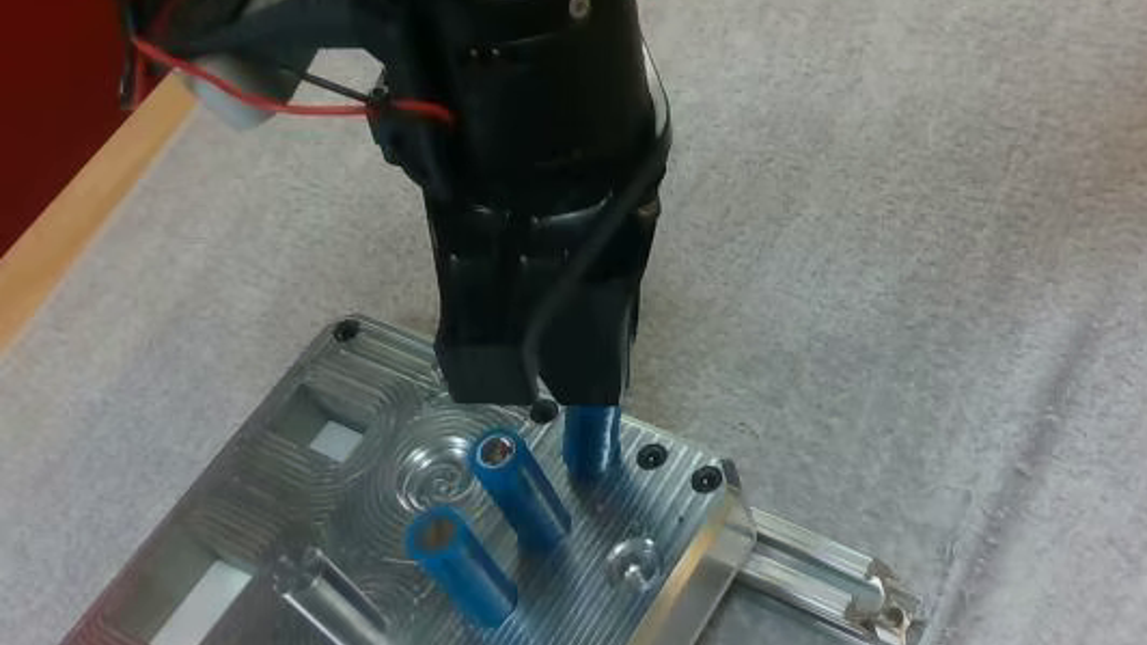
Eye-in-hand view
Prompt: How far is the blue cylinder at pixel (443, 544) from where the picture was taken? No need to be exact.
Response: About 38 cm.

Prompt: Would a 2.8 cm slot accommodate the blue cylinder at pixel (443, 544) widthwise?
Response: Yes.

